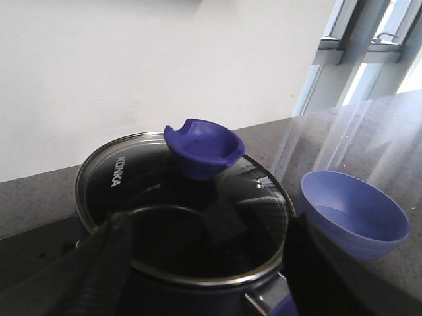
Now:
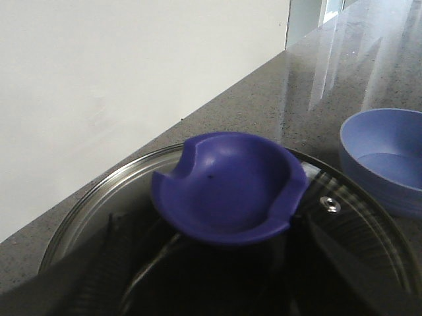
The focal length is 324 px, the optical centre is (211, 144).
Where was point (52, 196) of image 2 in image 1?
[76, 158]
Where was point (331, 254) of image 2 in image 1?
on the gripper
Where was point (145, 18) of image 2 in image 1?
[188, 56]
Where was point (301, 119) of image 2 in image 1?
[283, 169]
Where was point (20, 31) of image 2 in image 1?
[104, 37]
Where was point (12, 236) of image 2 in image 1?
[39, 175]
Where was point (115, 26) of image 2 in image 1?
[165, 54]
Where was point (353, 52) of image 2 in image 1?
[347, 136]
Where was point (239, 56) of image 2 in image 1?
[251, 108]
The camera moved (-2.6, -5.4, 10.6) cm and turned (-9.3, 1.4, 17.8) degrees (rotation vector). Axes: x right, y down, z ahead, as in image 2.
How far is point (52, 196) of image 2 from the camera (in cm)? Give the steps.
In image 1: (76, 158)
Lens distortion: small
With the camera's turn undone = (76, 158) rotated by (9.3, -1.4, -17.8) degrees = (70, 148)
Shift in y = 148 - 196 = -48 px
Pixels from centre = 148 - 144 = 4 px
Depth = (focal length * move down - pixels from centre * move ahead) / shift = (324 * (-5.4) - 4 * 10.6) / (-48) = (-1749.6 - 42.4) / (-48) = -1792 / (-48) = 37.3 cm
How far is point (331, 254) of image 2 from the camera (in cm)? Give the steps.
In image 1: it moves with the camera, so can't triangulate
Depth ~ 8.7 cm
